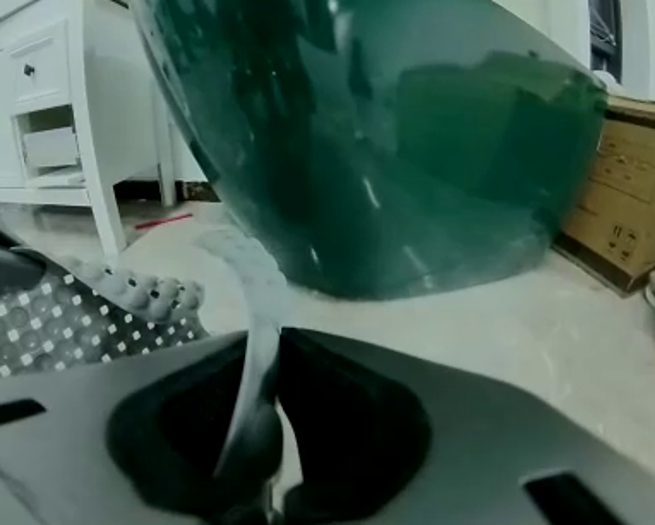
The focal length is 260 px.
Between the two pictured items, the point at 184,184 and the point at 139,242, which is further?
the point at 184,184

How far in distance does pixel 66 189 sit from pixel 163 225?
34.8cm

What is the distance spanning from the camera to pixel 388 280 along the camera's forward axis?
0.54 m

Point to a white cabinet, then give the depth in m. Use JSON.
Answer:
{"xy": [47, 107], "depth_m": 0.344}

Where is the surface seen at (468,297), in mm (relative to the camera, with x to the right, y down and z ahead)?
(336, 91, 614)

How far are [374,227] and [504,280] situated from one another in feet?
1.59

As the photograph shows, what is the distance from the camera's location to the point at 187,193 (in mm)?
976

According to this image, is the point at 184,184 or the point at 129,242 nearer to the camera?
the point at 129,242

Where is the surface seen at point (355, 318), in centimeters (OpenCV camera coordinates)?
(5.7, 11.2, 53.7)

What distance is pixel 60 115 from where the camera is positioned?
39.0 cm

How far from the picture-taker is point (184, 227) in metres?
0.80

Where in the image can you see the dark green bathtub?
(390, 100)

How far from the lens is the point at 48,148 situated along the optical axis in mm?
416

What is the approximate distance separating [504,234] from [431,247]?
0.620 ft

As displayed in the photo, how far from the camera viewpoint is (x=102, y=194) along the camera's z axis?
1.682 feet

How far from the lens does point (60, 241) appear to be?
0.61 meters

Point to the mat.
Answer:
(47, 319)

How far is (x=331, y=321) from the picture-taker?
0.52 m

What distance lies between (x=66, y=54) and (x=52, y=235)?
2.156 feet

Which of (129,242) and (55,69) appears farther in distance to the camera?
(129,242)
